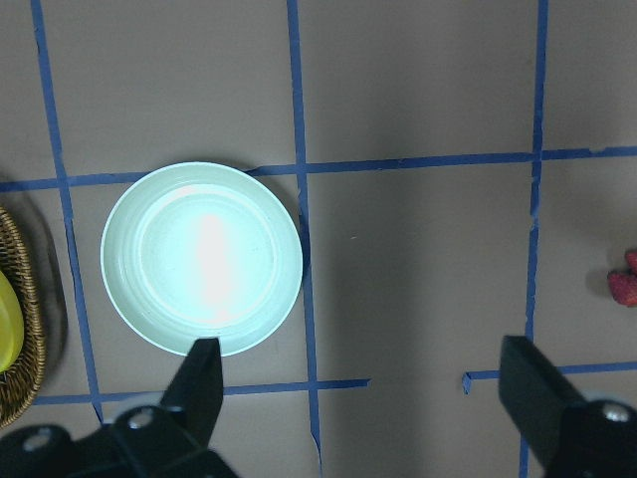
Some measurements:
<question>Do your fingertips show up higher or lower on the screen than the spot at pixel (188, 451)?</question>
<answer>higher</answer>
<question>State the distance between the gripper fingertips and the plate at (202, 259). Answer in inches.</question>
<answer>13.6 in</answer>
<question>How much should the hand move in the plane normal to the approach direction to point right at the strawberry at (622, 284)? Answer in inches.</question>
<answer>right 11.4 in / down 3.0 in</answer>
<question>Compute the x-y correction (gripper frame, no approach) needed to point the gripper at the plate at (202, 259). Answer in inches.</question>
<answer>left 5.7 in / down 1.9 in</answer>
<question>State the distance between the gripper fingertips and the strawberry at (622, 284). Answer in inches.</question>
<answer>17.2 in</answer>
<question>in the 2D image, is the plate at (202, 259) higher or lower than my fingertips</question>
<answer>higher</answer>
